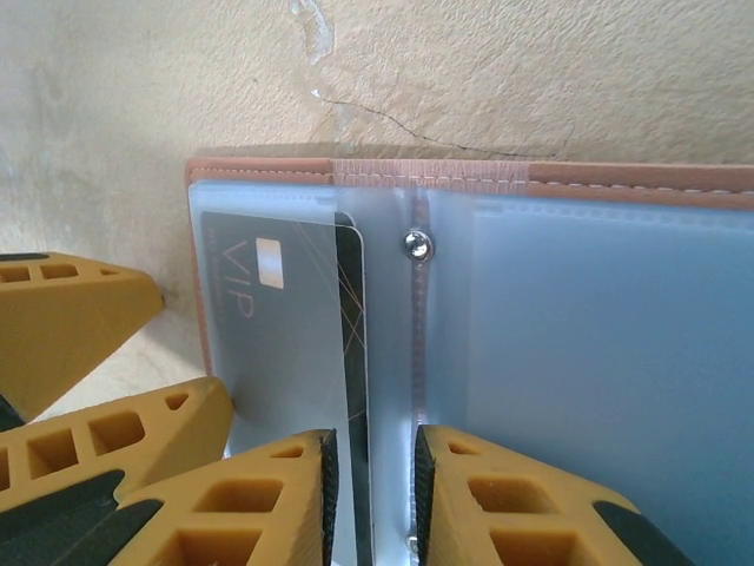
| remaining stroke from fingertips to the card holder at (471, 177) | 0.6 inches |
| the card holder at (471, 177) L/R of the jaws | right |
| Euclidean distance to the rivet at (416, 244) from fingertips | 1.6 inches |
| Up/down to aim the fingers at the card holder at (471, 177) (camera frame) | up |
